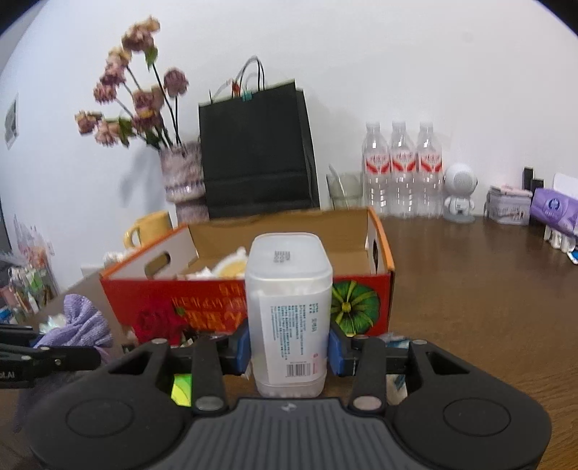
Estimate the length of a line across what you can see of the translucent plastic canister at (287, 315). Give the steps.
Actual span ≈ 3.4 cm
Edge pixels: (247, 315), (330, 315)
Apparent span = 330 − 247 = 83 px
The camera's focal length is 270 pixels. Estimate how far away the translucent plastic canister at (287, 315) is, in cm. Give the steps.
Depth = focal length × actual span ÷ apparent span = 270 × 3.4 ÷ 83 = 11.1 cm
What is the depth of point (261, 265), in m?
0.109
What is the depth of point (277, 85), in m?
0.484
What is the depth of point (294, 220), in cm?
43.4
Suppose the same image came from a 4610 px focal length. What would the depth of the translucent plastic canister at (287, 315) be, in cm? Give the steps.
Depth = focal length × actual span ÷ apparent span = 4610 × 3.4 ÷ 83 = 188.8 cm
